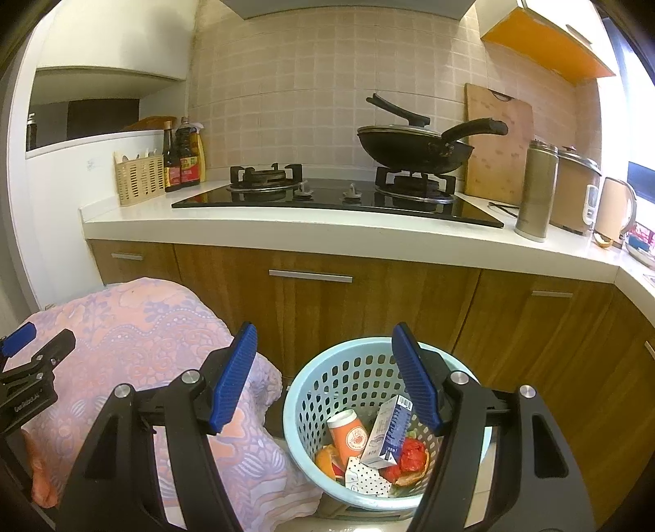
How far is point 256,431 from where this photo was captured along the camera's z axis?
0.653 ft

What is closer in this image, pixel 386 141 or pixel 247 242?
pixel 247 242

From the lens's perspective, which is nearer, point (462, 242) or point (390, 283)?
point (462, 242)

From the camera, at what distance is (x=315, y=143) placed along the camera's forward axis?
33.71 inches

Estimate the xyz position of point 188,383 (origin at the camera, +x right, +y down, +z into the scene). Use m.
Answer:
(-0.047, 0.040, 0.070)

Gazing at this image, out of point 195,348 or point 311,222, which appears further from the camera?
point 311,222

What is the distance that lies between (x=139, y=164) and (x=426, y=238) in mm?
823

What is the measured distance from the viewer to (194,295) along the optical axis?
1.268ft

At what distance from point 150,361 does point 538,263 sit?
0.612 meters

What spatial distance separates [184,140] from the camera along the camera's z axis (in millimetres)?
770

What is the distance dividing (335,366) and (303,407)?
0.084 meters

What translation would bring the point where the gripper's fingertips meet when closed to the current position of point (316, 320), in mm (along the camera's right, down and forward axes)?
(-20, 65, 344)

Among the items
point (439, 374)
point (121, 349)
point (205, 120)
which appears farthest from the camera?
point (205, 120)

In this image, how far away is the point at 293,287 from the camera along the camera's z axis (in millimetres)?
448

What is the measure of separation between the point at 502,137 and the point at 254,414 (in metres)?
1.054

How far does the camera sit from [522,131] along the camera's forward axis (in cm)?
64.0

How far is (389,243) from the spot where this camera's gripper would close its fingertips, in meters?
0.266

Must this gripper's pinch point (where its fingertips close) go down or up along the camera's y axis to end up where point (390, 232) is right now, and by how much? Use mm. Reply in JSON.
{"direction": "up", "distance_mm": 86}

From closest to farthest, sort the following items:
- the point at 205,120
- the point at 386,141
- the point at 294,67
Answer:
the point at 386,141 < the point at 294,67 < the point at 205,120

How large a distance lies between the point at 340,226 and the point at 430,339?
287 mm

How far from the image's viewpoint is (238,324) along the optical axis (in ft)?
1.692

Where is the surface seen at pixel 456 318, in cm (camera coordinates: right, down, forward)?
(24.5, 9.9, 42.5)

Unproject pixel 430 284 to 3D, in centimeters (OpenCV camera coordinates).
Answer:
(17.7, 3.0, 40.3)

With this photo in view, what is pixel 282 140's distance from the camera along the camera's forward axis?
2.845 feet

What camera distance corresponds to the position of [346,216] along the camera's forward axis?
0.407 metres

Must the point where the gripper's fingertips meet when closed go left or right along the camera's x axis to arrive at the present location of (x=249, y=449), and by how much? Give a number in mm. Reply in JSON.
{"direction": "left", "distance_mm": 70}

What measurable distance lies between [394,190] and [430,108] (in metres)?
0.451
